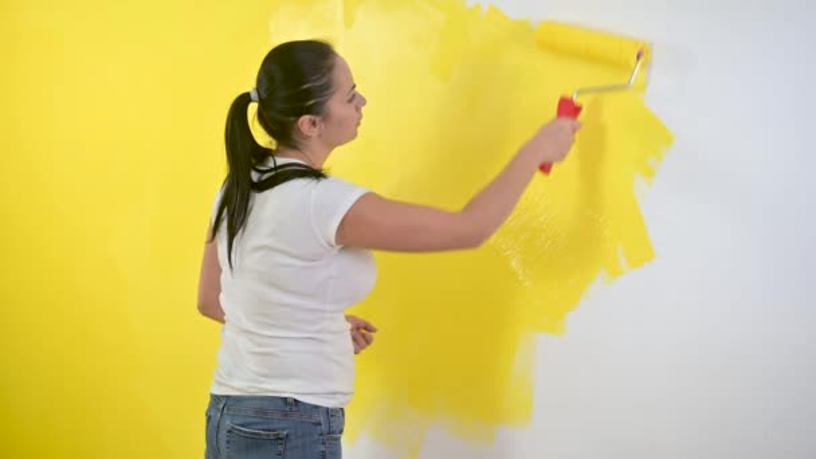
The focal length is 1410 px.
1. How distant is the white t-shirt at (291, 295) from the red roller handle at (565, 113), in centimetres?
Roughly 59.8 cm
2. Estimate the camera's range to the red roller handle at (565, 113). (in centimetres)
Roughly 257.3 cm
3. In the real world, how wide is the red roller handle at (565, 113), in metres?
Roughly 0.034 m
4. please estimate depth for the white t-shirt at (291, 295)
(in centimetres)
Roughly 249.0 cm
